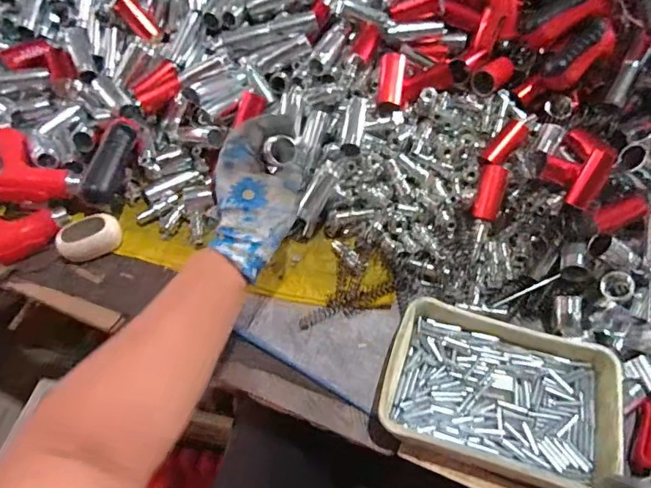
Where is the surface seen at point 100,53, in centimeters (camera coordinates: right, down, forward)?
(-30.0, -25.4, 66.8)

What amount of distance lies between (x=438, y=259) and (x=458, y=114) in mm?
191

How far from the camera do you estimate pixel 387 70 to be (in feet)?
1.819

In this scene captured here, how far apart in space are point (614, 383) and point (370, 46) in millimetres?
459

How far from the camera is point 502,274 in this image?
0.507 metres

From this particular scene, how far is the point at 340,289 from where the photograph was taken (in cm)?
50.6

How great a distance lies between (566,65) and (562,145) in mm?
90

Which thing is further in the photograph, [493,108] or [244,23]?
[244,23]

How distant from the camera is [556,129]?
1.755ft

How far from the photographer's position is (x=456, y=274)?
0.506m

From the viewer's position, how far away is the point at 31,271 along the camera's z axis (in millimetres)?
533

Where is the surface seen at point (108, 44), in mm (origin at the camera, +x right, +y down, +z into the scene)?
(-293, -269, 675)

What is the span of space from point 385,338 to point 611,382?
8.37 inches

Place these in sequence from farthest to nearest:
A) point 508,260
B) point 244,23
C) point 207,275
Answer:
point 244,23, point 508,260, point 207,275

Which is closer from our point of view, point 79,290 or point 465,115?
point 79,290

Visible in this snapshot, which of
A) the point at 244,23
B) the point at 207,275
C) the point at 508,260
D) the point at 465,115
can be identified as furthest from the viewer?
the point at 244,23

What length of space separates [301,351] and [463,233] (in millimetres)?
225

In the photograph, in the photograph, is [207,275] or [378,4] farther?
[378,4]

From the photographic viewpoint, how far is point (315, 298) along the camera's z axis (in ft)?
1.656

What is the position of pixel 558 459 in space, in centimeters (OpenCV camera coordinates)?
(20.5, 19.0, 39.4)

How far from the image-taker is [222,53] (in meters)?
0.609

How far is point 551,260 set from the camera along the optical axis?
0.511 meters

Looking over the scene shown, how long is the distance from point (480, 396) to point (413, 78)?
15.03 inches
